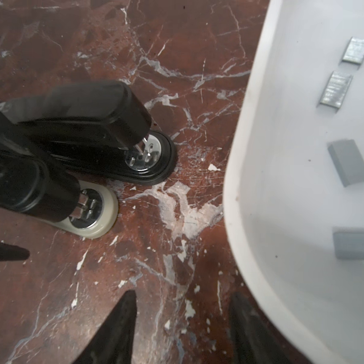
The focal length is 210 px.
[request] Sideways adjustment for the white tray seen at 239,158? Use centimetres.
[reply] right by 2
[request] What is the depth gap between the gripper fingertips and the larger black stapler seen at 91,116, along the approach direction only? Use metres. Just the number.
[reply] 0.05
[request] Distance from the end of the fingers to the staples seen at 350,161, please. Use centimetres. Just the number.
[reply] 13
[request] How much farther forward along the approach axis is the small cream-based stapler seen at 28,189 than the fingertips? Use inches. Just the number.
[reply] 1
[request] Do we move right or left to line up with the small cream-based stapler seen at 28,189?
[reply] left
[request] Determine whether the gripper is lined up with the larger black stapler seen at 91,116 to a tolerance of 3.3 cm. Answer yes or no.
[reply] no
